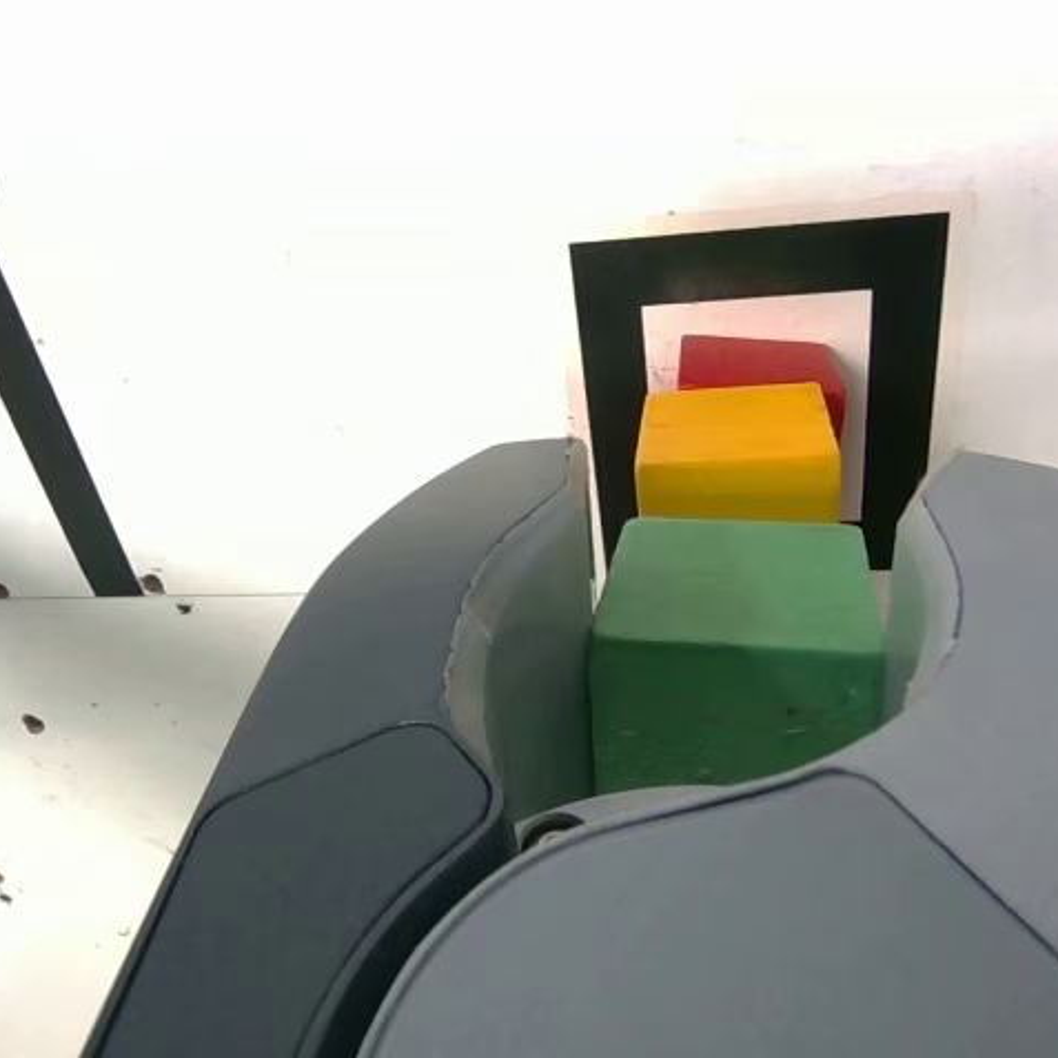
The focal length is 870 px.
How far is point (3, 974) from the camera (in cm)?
45.4
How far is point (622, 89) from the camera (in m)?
0.212
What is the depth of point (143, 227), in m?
0.244
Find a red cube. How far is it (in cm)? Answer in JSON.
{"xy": [713, 360], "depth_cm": 23.8}
